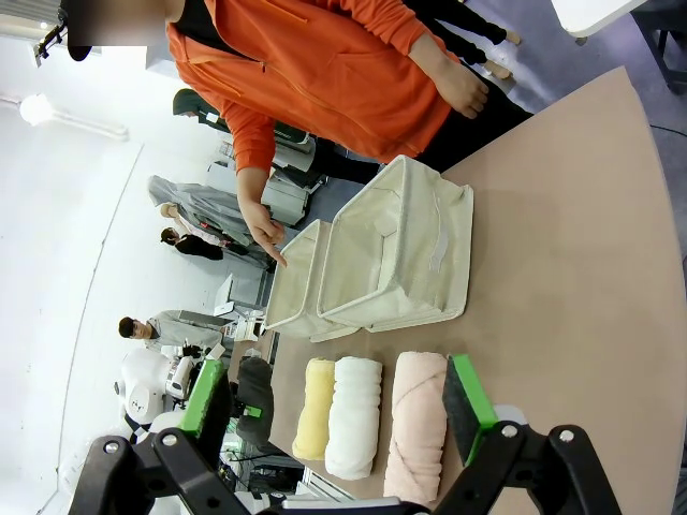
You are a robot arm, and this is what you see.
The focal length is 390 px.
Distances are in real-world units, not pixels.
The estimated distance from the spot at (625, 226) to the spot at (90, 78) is 5.90 m.
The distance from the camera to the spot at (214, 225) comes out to 2.81 m.
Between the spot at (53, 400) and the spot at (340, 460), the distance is 5.03 m.
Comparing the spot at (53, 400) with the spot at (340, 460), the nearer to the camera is the spot at (340, 460).
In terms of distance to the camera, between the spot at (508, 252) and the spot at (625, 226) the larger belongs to the spot at (508, 252).
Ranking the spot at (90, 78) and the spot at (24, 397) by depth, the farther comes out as the spot at (90, 78).
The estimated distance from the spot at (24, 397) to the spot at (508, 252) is 5.49 m.
